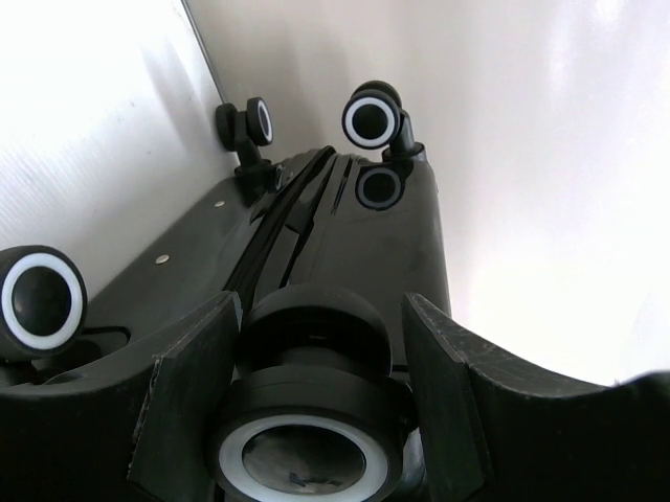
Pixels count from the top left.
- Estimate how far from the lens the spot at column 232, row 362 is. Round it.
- Approximately 5 inches
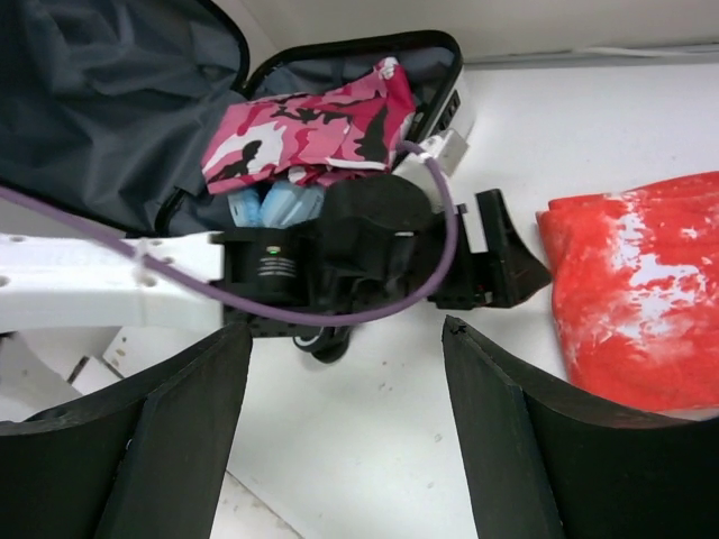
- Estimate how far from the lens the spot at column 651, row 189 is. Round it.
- Approximately 17 inches
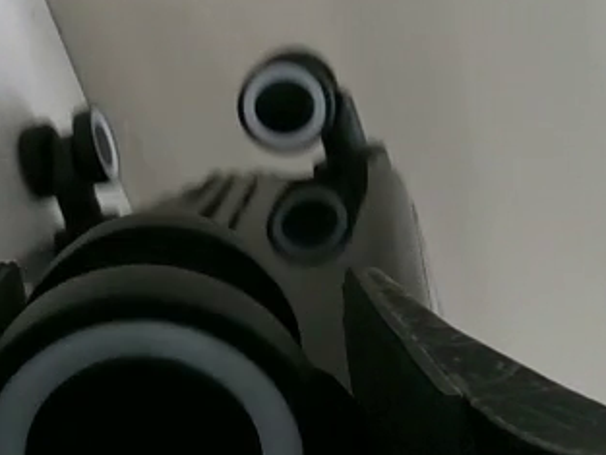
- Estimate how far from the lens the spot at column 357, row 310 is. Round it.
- Approximately 5 inches
